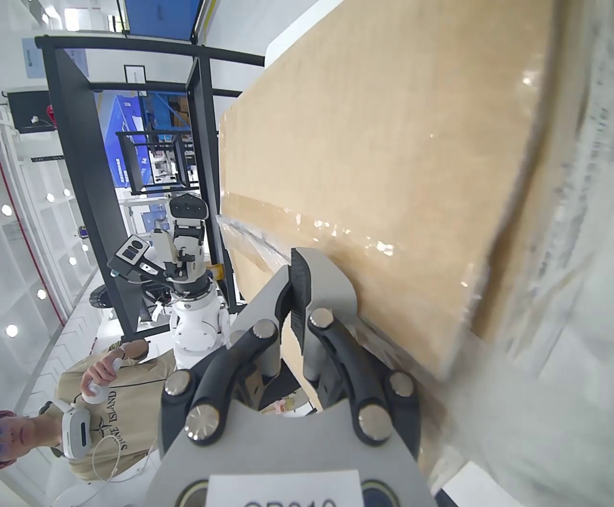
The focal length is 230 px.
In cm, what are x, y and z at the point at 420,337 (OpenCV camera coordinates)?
(4.4, 3.0, 8.2)

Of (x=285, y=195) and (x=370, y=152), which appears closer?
(x=370, y=152)

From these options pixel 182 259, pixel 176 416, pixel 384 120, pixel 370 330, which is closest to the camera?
pixel 176 416

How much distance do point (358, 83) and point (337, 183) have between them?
0.04m

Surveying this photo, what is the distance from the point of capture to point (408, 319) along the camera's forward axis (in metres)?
0.09

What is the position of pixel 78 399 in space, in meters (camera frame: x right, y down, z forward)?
(-0.710, 0.466, 0.707)

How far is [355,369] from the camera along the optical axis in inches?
2.61

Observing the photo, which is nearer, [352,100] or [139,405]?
[352,100]

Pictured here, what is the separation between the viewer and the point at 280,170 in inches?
5.80

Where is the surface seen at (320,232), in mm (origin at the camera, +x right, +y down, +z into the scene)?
(11, -10, 120)

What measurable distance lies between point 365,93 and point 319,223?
60mm

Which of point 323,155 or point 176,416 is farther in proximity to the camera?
point 323,155

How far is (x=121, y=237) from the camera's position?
0.72m

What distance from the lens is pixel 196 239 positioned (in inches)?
14.58

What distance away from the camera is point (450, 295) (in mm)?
71

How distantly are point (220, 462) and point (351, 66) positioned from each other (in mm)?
135

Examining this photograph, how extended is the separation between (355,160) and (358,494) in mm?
103

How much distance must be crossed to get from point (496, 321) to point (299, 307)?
7.1 cm

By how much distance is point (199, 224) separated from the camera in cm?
38.0

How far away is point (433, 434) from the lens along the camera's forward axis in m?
0.08

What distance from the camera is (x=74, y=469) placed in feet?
2.13

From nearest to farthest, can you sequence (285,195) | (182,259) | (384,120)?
1. (384,120)
2. (285,195)
3. (182,259)

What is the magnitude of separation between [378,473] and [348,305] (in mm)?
50
